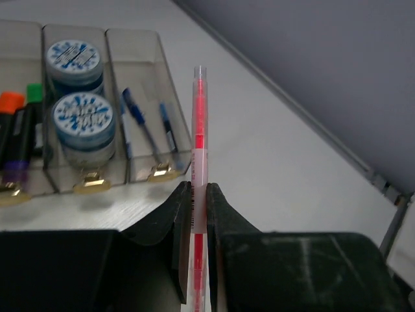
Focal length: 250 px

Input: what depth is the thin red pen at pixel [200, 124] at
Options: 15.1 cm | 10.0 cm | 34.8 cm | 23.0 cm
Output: 15.1 cm
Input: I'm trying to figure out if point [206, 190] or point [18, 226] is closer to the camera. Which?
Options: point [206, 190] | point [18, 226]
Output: point [206, 190]
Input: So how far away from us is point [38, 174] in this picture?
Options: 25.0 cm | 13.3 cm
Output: 25.0 cm
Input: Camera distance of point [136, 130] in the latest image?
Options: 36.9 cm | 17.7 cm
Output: 36.9 cm
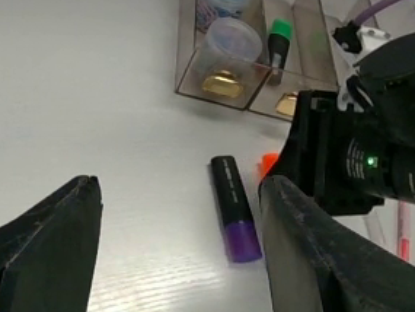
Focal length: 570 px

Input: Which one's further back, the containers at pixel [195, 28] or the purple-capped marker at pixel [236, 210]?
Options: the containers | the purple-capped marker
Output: the containers
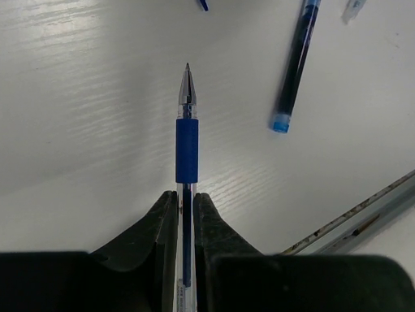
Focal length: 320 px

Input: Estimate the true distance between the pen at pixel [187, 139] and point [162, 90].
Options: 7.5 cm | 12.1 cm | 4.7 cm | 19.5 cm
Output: 4.7 cm
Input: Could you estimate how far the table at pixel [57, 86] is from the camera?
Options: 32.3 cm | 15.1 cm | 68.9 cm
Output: 15.1 cm
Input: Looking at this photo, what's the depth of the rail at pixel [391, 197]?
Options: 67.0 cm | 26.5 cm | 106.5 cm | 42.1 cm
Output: 26.5 cm
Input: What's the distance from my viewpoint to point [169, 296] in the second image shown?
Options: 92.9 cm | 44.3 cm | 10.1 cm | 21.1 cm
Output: 44.3 cm
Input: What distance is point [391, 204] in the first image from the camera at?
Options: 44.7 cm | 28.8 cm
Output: 44.7 cm
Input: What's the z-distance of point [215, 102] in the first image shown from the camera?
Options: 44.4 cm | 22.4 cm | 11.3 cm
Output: 44.4 cm
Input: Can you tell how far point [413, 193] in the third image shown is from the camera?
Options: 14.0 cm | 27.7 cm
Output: 27.7 cm
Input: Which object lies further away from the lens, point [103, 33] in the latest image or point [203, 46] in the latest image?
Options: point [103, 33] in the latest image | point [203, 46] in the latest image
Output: point [203, 46] in the latest image
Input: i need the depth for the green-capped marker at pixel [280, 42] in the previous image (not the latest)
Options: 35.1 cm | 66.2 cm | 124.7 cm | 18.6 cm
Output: 66.2 cm
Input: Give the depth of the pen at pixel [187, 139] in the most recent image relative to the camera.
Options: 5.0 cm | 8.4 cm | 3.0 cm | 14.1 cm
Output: 14.1 cm
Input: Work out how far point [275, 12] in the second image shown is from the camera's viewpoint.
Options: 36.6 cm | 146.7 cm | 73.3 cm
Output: 73.3 cm
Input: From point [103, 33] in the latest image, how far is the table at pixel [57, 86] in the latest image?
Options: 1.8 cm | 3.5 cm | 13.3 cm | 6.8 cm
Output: 3.5 cm
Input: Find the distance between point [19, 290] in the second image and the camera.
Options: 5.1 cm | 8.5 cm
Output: 8.5 cm
